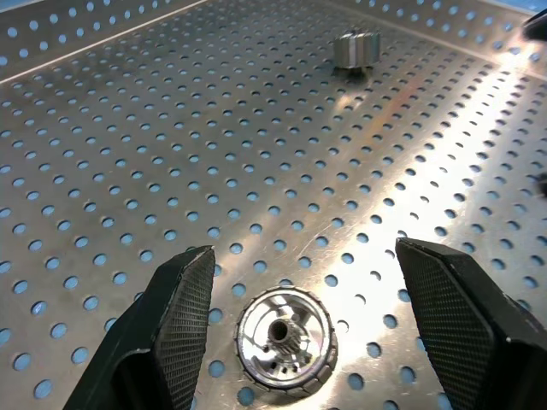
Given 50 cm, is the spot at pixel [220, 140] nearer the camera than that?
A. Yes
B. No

A

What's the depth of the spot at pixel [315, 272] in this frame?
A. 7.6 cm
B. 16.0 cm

B

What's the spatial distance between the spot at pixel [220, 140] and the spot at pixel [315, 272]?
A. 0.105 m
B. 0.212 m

A

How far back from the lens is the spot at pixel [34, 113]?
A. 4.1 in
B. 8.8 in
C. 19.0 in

B

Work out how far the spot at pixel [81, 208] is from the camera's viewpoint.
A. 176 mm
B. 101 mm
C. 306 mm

A

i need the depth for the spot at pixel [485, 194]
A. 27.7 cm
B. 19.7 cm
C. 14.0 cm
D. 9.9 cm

B

